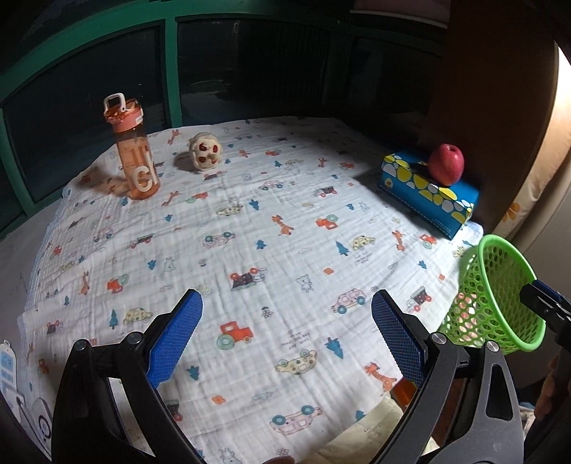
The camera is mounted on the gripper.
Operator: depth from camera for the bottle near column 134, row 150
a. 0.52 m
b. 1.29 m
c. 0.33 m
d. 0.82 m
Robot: c. 0.33 m
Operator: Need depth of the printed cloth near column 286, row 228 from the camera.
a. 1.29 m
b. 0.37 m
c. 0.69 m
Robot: b. 0.37 m
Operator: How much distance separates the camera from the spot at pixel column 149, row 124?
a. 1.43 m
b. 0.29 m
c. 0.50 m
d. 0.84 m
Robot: c. 0.50 m
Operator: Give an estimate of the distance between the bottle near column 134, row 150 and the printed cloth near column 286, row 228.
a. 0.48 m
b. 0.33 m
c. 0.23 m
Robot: b. 0.33 m
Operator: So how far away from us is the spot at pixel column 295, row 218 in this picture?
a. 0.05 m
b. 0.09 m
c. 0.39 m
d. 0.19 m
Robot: c. 0.39 m
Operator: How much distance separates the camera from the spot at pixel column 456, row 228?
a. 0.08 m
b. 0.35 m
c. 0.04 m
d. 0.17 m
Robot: b. 0.35 m
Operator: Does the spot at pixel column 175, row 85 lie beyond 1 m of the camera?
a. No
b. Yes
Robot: a. No
